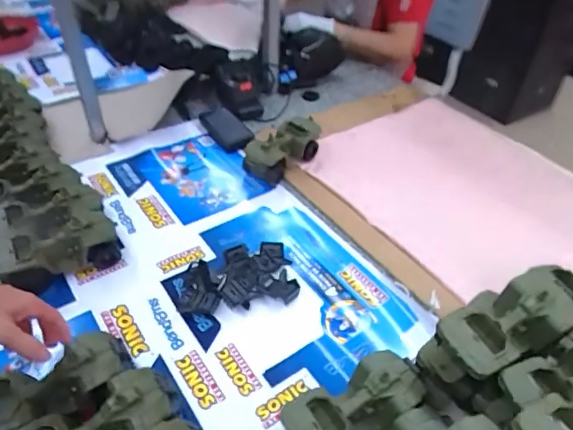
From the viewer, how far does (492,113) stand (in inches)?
103.08

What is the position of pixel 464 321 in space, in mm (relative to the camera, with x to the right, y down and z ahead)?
(206, 124, 542)

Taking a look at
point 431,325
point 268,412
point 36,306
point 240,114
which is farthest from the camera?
point 240,114

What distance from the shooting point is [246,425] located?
1.893 feet

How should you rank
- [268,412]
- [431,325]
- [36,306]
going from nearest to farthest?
[36,306]
[268,412]
[431,325]

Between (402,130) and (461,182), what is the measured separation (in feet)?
0.627

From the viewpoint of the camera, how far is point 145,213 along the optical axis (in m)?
0.844

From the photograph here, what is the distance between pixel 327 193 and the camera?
0.894 m

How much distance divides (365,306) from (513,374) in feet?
0.811

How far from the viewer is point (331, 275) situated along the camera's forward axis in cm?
76.4

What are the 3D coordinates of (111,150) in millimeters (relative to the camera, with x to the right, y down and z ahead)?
(-365, -135, 974)

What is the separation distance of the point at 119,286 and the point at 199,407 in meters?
0.241

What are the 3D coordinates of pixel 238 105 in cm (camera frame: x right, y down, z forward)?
(-11.4, -25.9, 110.7)

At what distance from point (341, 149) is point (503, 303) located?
24.45 inches

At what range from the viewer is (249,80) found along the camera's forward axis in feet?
3.575

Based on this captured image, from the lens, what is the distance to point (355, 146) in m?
1.120

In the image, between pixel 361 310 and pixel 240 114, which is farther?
pixel 240 114

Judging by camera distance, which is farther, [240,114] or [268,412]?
[240,114]

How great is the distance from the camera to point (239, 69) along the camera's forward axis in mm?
1108

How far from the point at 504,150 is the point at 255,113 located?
567mm

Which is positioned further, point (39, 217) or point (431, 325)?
point (39, 217)

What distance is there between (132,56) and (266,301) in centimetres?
95.1

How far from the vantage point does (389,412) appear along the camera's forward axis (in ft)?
1.811
